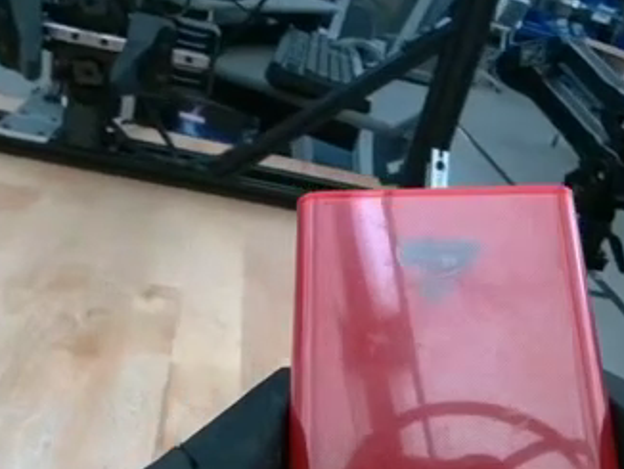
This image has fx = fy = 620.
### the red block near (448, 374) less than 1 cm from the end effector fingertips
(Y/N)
N

